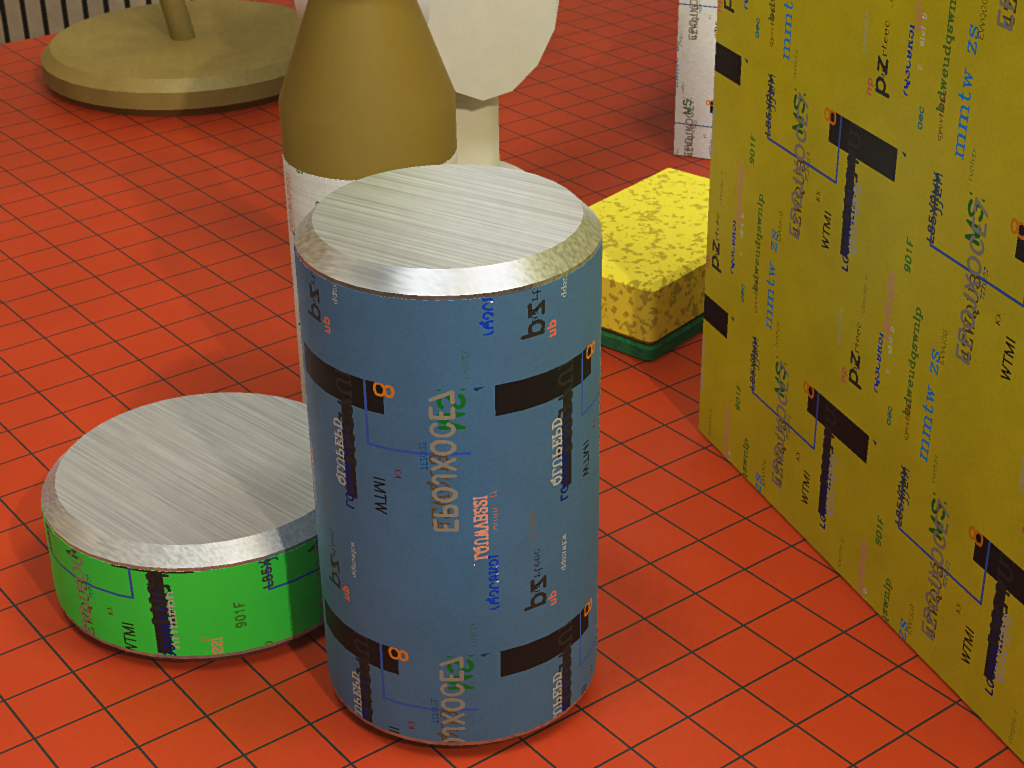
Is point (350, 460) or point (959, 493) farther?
point (959, 493)

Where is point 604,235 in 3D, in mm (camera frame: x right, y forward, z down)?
(32, 586, -51)

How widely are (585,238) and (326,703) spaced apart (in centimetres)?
13.5

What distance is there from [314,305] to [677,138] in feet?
1.32

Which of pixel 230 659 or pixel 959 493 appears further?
pixel 230 659

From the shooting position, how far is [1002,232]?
357 millimetres

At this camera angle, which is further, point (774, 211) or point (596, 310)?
point (774, 211)

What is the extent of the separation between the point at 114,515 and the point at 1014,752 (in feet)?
0.73

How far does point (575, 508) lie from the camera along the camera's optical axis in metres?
0.38

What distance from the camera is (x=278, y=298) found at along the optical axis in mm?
611

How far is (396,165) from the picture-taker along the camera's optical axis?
45.6 centimetres

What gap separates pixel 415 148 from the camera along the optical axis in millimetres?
456

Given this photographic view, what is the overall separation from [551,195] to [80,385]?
241mm

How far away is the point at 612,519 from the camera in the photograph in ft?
1.57

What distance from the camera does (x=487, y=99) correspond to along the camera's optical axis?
580 millimetres

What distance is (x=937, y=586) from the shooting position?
407 mm

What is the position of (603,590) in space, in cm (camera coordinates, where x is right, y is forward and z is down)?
(2.4, 44.9, 5.5)

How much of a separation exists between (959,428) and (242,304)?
0.30 metres

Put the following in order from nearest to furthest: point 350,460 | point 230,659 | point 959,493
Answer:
point 350,460 < point 959,493 < point 230,659

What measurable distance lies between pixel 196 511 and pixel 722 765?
142 mm

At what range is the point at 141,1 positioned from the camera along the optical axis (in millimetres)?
3197

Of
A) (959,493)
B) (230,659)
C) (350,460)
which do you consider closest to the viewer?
(350,460)

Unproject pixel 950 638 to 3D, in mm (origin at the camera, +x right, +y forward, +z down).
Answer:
(105, 406, 61)
